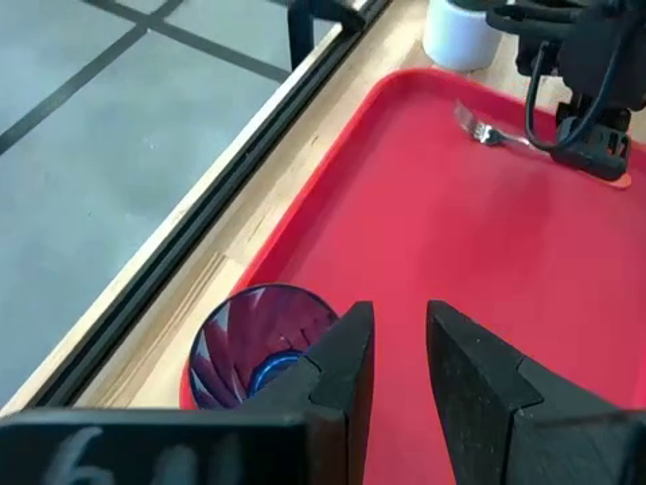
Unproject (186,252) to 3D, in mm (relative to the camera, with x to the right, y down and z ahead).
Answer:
(-124, 9, 415)

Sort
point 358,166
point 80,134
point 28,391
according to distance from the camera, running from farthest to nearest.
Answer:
point 80,134, point 358,166, point 28,391

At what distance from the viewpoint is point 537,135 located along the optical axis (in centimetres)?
47.2

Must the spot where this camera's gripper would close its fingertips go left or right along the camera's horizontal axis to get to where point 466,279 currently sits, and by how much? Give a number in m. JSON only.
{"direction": "right", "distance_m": 0.111}

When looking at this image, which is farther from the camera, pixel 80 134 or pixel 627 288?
pixel 80 134

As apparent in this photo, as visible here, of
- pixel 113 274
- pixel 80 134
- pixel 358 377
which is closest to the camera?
pixel 358 377

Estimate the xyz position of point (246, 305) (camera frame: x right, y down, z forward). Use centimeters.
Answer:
(-4.4, 3.7, 26.1)

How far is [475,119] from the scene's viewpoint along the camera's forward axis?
0.479 meters

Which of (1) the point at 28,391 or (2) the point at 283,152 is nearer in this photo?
(1) the point at 28,391

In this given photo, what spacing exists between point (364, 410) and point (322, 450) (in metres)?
0.040

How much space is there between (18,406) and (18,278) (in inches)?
48.13

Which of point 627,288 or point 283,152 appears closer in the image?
point 627,288

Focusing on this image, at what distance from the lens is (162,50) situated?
1.880 meters

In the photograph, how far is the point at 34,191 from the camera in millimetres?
1529

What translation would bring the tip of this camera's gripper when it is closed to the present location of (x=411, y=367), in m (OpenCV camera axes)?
(0.052, 0.082, 0.244)

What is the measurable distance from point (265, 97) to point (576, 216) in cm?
149.0

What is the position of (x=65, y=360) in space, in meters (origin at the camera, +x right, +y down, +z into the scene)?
(-0.200, 0.092, 0.358)

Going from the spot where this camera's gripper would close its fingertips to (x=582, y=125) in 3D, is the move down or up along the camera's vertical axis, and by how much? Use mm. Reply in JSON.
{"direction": "up", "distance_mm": 103}

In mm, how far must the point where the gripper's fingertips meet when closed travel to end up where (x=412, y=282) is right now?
289

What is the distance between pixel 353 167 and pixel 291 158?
0.220 feet

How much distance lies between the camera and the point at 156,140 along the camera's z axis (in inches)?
64.14

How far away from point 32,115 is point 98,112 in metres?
0.232

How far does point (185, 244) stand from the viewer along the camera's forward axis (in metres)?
0.410

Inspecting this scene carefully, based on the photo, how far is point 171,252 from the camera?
0.406 m

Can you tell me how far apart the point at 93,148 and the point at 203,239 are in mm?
1421

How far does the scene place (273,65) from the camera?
182.1 centimetres

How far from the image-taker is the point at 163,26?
1.963 meters
